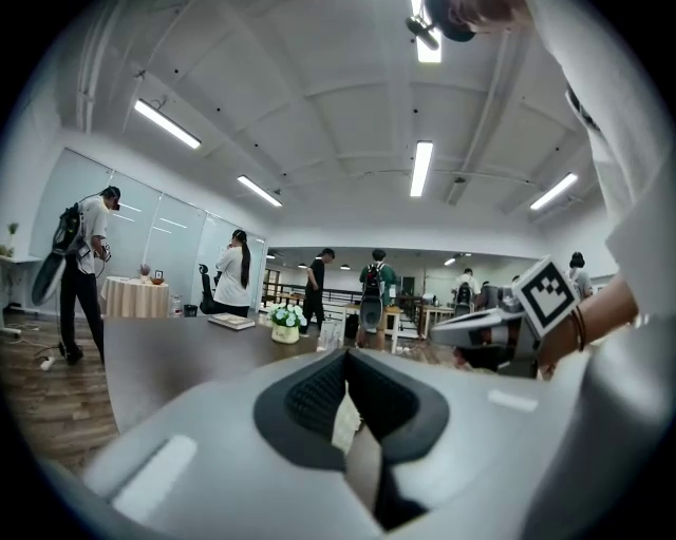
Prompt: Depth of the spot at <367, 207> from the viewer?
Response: The camera is 408.3 cm from the spot at <367, 207>.

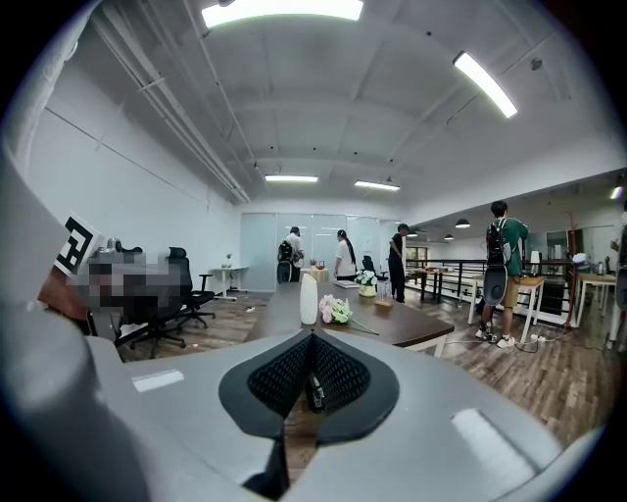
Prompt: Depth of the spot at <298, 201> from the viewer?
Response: The camera is 435.4 cm from the spot at <298, 201>.

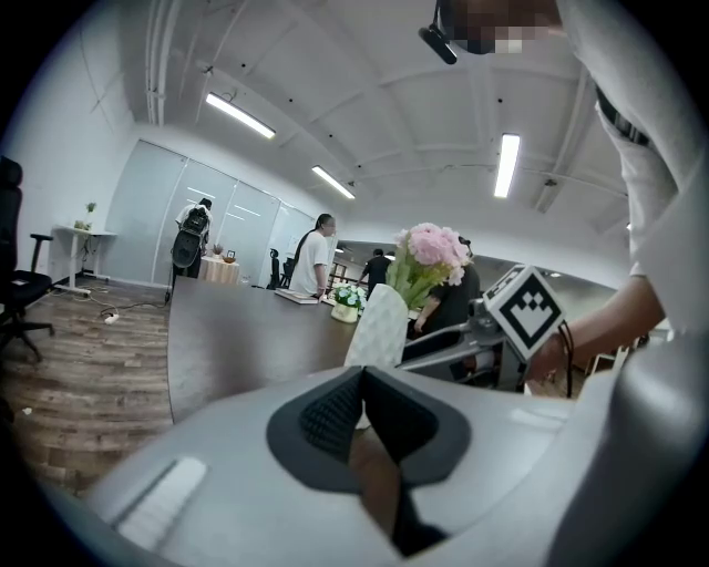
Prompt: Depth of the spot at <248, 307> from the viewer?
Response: The camera is 57.5 cm from the spot at <248, 307>.

